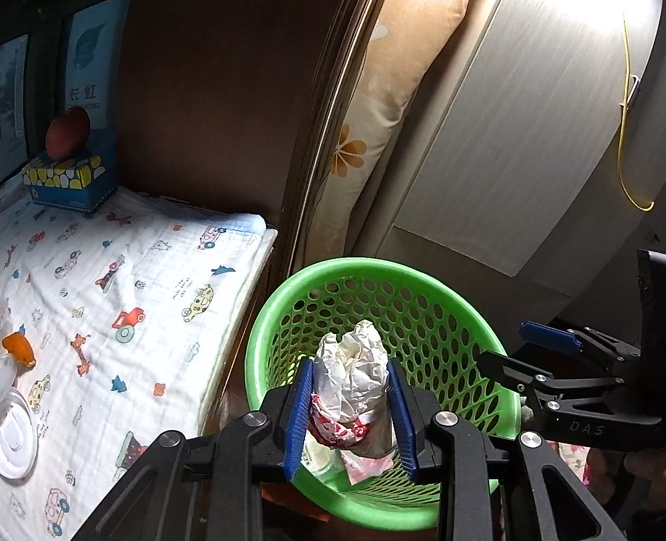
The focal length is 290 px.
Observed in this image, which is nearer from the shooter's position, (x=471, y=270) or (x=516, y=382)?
(x=516, y=382)

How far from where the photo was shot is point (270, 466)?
0.060 meters

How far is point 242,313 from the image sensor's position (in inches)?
11.60

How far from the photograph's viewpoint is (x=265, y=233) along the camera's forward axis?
0.383 metres

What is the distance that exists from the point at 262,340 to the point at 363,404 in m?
0.124

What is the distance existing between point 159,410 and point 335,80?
0.384 metres

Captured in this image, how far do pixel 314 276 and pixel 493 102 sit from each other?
1.523 ft

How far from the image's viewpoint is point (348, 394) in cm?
10.6

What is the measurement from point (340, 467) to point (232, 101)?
1.605 feet

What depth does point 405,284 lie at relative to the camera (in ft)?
1.064

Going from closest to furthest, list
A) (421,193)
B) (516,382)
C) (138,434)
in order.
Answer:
(516,382)
(138,434)
(421,193)

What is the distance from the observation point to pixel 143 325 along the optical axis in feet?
0.785

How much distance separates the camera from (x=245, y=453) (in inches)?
2.31

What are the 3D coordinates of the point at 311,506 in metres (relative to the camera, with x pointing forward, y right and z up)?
(0.358, -0.042, -0.387)

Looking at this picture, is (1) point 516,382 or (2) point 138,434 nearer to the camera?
(1) point 516,382

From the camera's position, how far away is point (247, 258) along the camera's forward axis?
32.6 cm

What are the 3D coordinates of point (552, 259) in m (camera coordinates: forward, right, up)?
(0.620, 0.598, 0.042)

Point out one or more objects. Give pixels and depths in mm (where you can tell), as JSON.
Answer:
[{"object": "child-pattern cloth", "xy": [128, 293], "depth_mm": 259}, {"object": "tissue box", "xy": [68, 180]}, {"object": "red fruit", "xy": [68, 131]}]
